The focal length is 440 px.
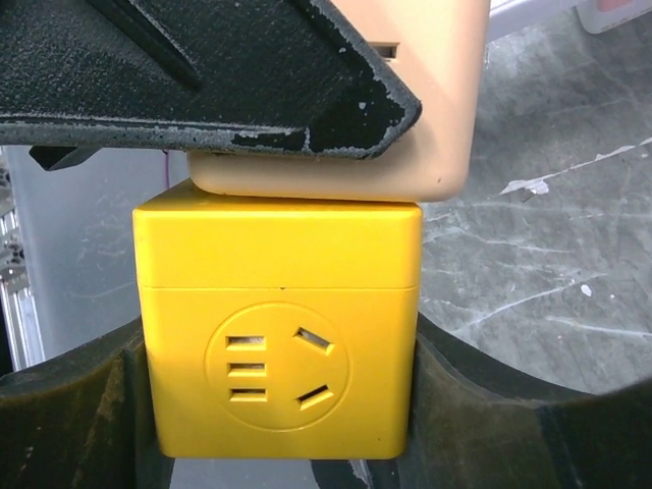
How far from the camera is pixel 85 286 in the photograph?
21.75 inches

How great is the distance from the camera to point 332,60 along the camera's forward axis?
2.76 inches

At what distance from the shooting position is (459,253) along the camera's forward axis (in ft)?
1.159

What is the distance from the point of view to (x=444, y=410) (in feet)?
0.250

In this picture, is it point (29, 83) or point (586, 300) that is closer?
point (29, 83)

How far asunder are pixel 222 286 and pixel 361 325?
0.029m

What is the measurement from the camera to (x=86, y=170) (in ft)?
1.810

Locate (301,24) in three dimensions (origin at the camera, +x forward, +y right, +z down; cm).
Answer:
(6.8, -0.4, -3.4)

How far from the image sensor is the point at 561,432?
4.6 cm

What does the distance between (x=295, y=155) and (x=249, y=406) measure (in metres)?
0.056

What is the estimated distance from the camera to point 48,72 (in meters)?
0.071

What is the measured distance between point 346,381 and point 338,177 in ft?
0.143

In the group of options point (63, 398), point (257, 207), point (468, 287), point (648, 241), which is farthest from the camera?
point (468, 287)

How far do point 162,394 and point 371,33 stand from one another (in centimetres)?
8.5

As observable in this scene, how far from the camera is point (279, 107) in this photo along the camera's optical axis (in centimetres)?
7.2

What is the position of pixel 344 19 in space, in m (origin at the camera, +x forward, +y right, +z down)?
(0.068, 0.003, -0.035)
